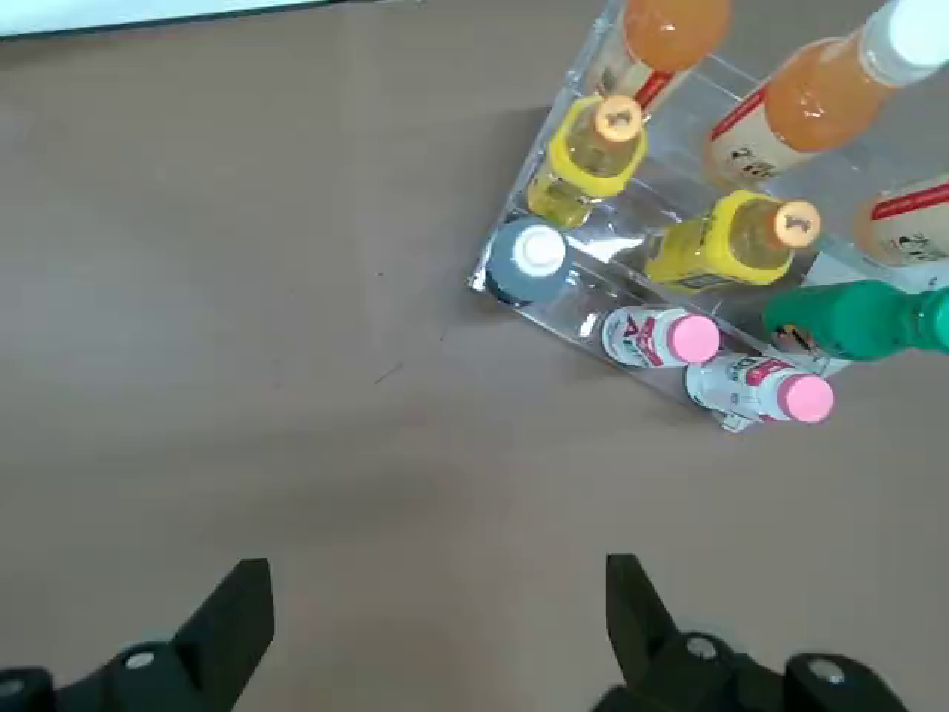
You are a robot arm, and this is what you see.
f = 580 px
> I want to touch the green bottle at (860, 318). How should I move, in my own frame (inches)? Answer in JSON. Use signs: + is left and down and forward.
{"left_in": -11.9, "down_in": -2.1, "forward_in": 11.5}
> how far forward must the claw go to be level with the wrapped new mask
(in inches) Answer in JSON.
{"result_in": null}
